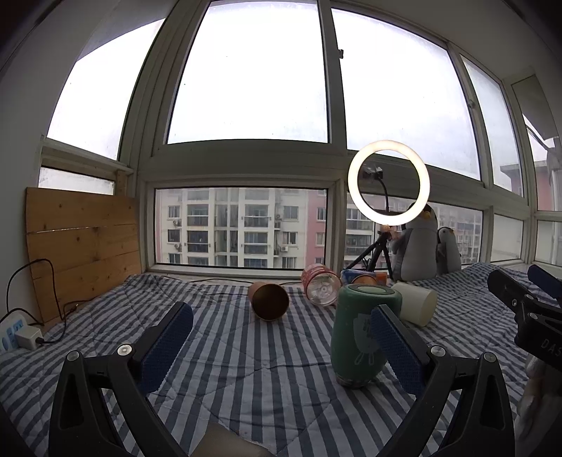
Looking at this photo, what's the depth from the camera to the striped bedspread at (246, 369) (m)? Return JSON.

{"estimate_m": 0.244}

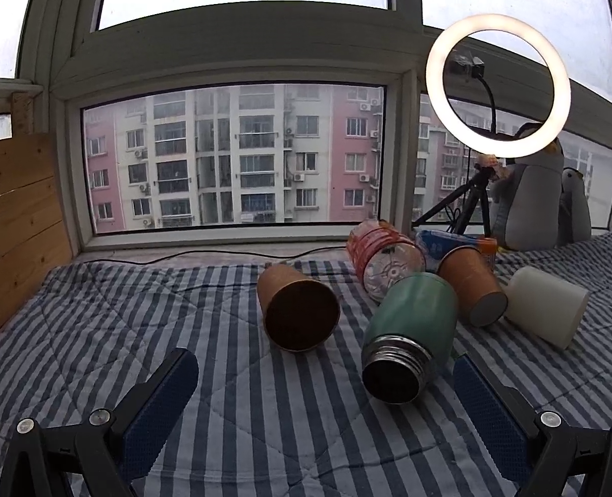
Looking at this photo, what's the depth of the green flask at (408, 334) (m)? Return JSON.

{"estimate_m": 0.214}

